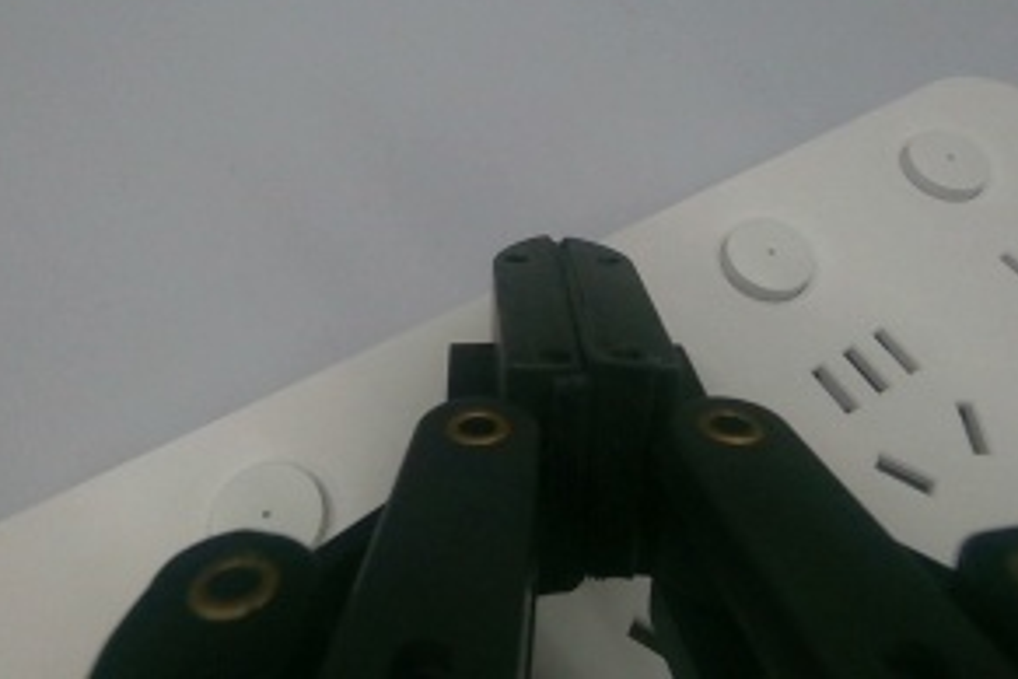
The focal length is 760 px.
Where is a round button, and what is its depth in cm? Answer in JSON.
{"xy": [767, 264], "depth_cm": 12.2}
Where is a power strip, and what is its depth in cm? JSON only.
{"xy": [932, 285], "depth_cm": 12.3}
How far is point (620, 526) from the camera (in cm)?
7.6
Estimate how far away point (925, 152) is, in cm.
13.8
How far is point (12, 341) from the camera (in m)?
0.15
